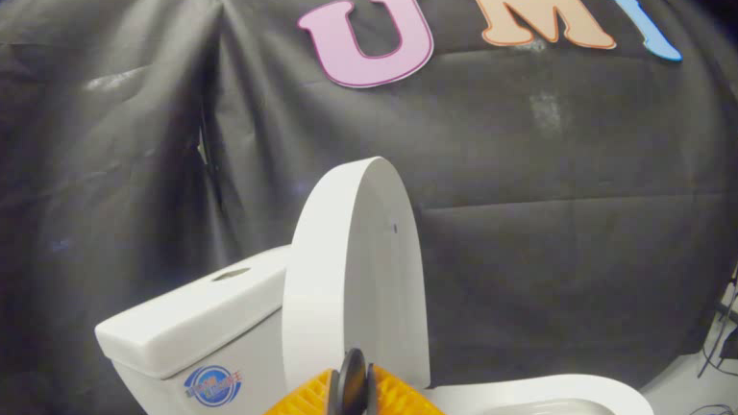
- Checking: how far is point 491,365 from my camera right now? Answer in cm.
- Looks like 60.8 centimeters.
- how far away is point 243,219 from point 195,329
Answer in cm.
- approx 49.3 centimeters
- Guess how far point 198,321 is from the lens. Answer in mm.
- Roughly 182 millimeters from the viewpoint.
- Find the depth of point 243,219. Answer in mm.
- Point 243,219 sits about 642 millimeters away.
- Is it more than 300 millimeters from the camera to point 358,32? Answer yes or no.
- yes
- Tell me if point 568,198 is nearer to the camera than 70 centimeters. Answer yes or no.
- yes
